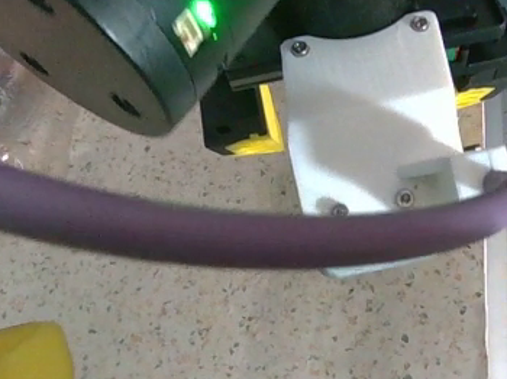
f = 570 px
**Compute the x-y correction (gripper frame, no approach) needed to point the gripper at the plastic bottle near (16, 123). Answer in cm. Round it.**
20 centimeters left / 7 centimeters down

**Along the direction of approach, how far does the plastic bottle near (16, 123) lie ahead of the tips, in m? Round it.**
approx. 0.25 meters

